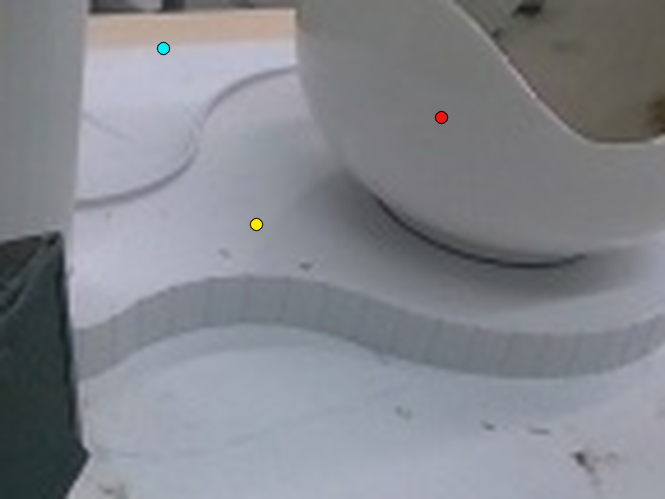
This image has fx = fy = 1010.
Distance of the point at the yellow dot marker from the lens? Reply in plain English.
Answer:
11.3 inches.
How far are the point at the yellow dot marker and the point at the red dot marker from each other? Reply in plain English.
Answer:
They're about 2.6 inches apart.
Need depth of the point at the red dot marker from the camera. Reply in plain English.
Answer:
The point at the red dot marker sits about 9.9 inches away.
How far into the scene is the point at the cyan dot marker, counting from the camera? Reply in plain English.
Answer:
About 15.7 inches from the camera.
